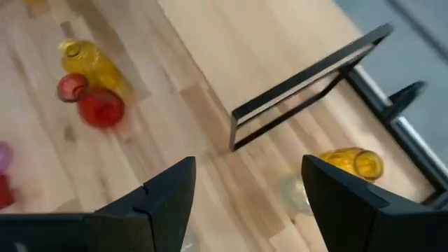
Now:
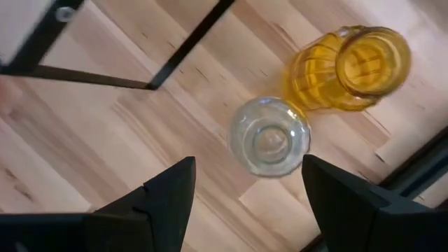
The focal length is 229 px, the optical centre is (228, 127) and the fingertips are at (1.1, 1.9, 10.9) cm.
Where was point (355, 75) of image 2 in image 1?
[362, 170]
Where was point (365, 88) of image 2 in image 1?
[366, 175]
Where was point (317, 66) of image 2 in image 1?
[342, 162]
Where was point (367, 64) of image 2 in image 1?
[367, 166]
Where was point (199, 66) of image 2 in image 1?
[263, 146]
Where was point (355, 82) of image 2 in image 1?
[362, 172]
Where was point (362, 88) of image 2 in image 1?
[365, 175]
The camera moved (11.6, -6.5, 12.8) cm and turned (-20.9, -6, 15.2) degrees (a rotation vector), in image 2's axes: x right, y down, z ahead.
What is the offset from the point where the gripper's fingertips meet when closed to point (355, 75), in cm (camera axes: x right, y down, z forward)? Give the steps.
Same point in image 1: (362, 170)
Lens distortion: too large to triangulate
Depth ~ 11.8 cm
Right of the camera = (x - centre x) * depth / focal length = (355 - 228) * 11.8 / 229 = 6.5 cm
Down from the camera = (y - centre y) * depth / focal length = (75 - 127) * 11.8 / 229 = -2.7 cm
Offset = (right, down, depth) - fingertips = (6.5, -2.7, 11.8) - (1.1, 1.9, 10.9) = (5.4, -4.6, 0.9) cm
Is that point where the fingertips would close? no
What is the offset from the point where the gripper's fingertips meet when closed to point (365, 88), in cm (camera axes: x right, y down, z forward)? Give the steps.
Same point in image 1: (366, 175)
Lens distortion: small
Without the rotation = (366, 175) rotated by (20.9, 6, -15.2) degrees = (401, 47)
Disparity in y = 47 - 88 = -41 px
Pixels from centre = 47 - 127 = -80 px
Depth = (focal length * move down - pixels from centre * move ahead) / disparity = (229 * (-6.5) - (-80) * 12.8) / (-41) = (-1488.5 - (-1024)) / (-41) = -464.5 / (-41) = 11.3 cm
Right of the camera = (x - centre x) * depth / focal length = (365 - 228) * 11.3 / 229 = 6.8 cm
Down from the camera = (y - centre y) * depth / focal length = (88 - 127) * 11.3 / 229 = -1.9 cm
Offset = (right, down, depth) - fingertips = (6.8, -1.9, 11.3) - (1.1, 1.9, 10.9) = (5.7, -3.8, 0.4) cm
Is that point where the fingertips would close? no
